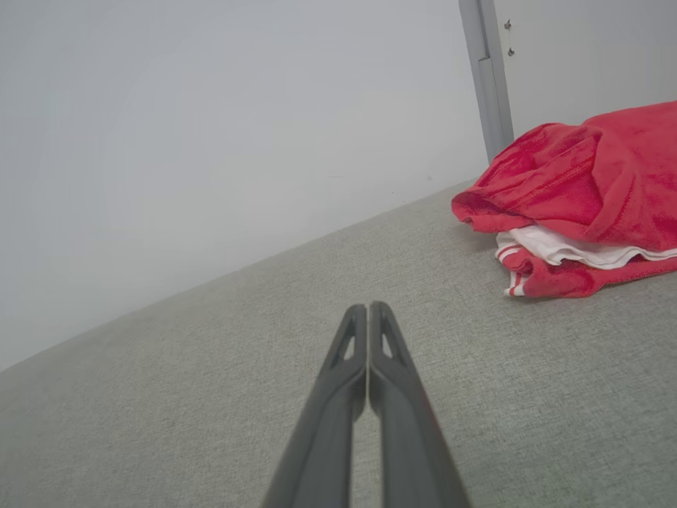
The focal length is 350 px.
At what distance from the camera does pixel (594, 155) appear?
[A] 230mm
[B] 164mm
A
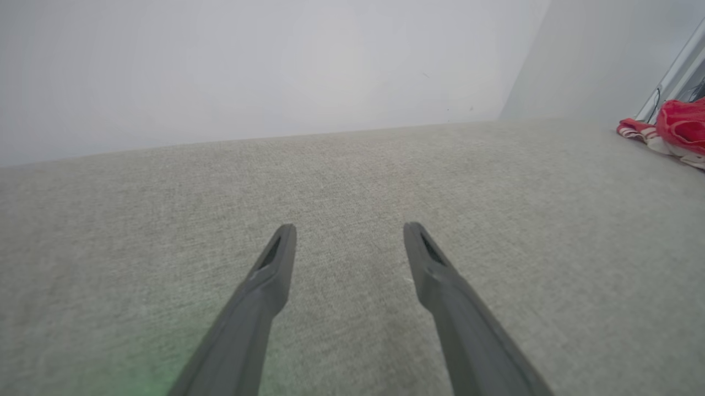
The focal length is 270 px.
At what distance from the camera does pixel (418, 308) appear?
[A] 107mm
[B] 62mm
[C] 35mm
A
